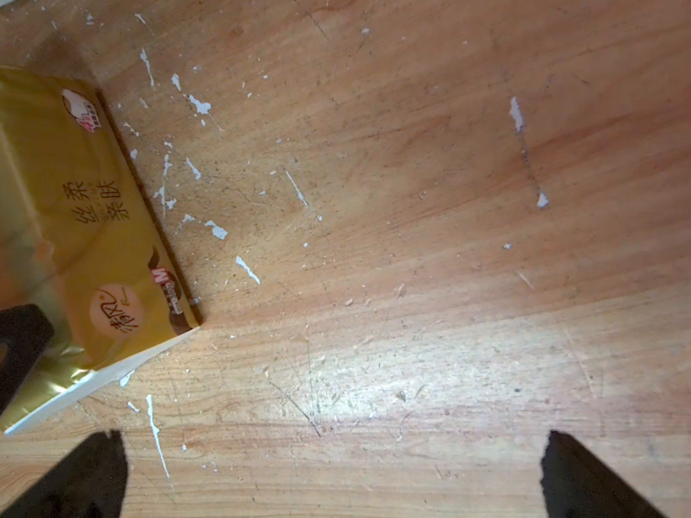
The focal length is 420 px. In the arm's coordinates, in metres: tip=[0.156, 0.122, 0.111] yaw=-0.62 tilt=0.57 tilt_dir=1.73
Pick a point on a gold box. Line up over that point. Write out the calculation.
Gold box: at (43, 224)
Going straight down, the gripper lands at: (435, 325)
Error right in the picture ≈ -0.172 m
Error up in the picture ≈ 0.039 m
Picture right, in the arm's axes = (cos(yaw), sin(yaw)) = (cos(-0.62), sin(-0.62)) = (0.814, -0.581)
Picture up, in the arm's axes = (-sin(yaw), cos(yaw)) = (0.581, 0.814)
Move = error right × picture right + error up × picture up = -0.172 × (0.814, -0.581) + 0.039 × (0.581, 0.814) = (-0.117, 0.132) m
Goal = tip + move = (0.156, 0.122) + (-0.117, 0.132) = (0.039, 0.254) m
Distance to move = √((-0.117)² + 0.132²) = 0.176 m
Already lined up (within 0.02 m)? 0.176 ≥ 0.02, so no
